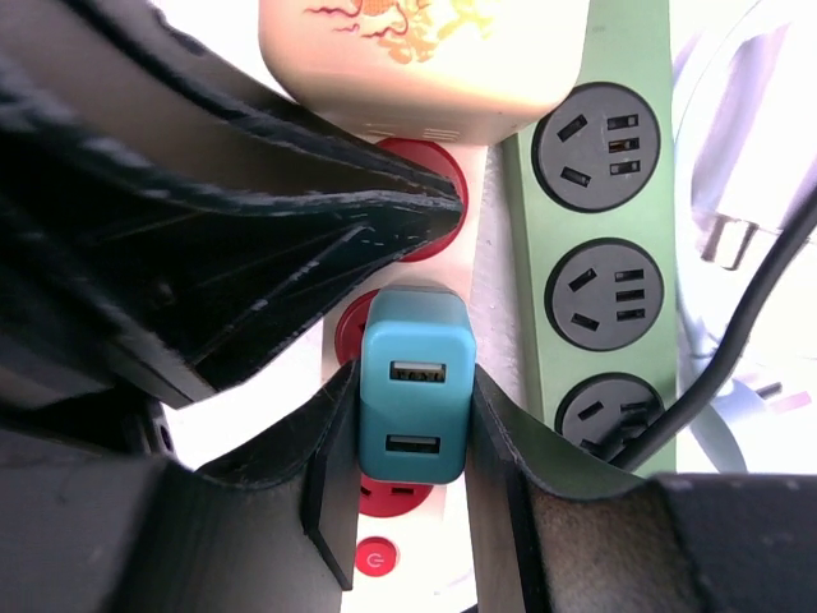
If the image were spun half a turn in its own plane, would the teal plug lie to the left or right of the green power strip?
right
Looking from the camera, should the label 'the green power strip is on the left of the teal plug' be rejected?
yes
